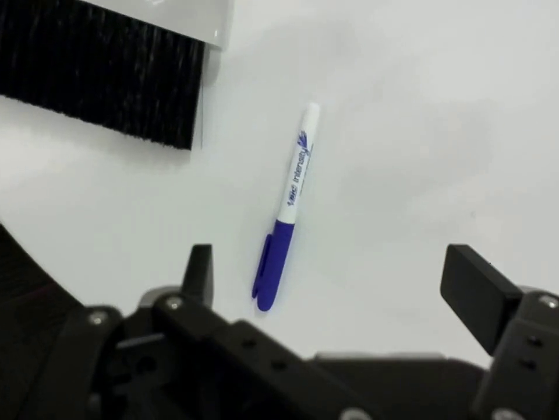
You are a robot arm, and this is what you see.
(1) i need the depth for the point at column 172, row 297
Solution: 11.4 cm
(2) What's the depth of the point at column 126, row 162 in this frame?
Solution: 25.5 cm
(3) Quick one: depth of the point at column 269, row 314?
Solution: 28.6 cm
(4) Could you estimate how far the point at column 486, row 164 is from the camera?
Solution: 28.2 cm
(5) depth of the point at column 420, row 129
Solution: 27.2 cm
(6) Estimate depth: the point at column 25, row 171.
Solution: 24.9 cm
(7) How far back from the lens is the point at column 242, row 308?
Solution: 28.3 cm
